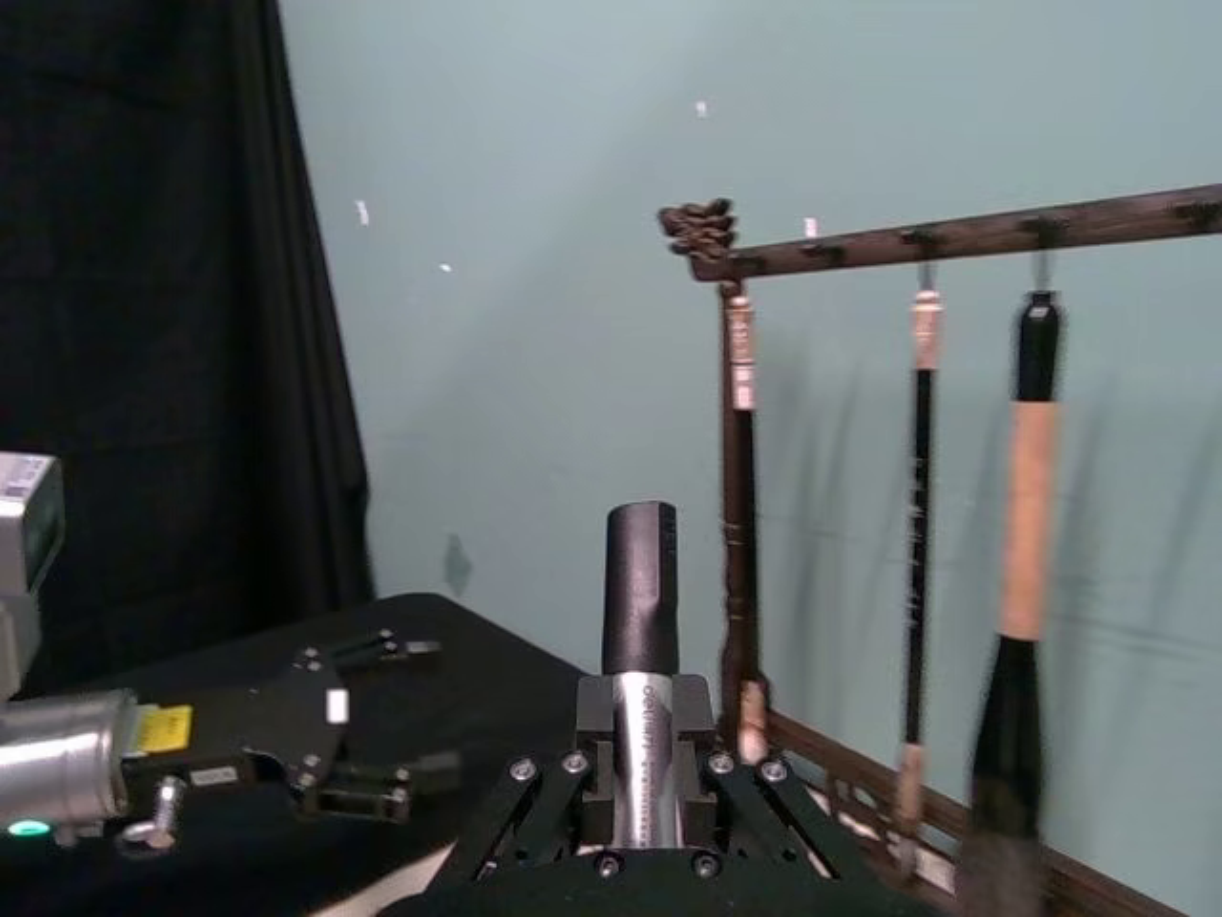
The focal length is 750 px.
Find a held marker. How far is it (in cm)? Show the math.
Position in the image: (640, 570)
Edge pixels: (608, 675), (673, 675)
Size in pixels = 673 - 608 = 65 px
Actual size ≈ 1.4 cm
Depth = focal length · actual size / size in pixels = 750 · 1.4 / 65 = 16.2 cm
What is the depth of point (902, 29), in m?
0.380
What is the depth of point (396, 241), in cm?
82.3
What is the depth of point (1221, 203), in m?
0.201
